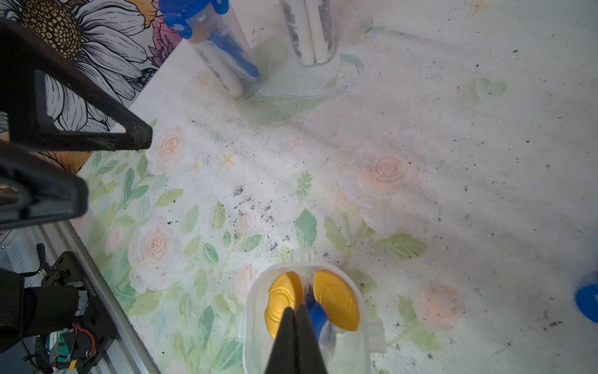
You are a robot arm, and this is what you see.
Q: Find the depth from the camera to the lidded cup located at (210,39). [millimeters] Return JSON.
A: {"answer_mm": 279}
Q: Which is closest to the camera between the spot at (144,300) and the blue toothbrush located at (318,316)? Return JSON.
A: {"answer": "blue toothbrush located at (318,316)"}
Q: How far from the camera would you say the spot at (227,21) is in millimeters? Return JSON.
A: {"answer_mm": 275}
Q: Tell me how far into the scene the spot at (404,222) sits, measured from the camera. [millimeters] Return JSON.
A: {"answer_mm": 251}
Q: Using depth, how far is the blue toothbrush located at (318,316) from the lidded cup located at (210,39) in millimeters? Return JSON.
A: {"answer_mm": 328}
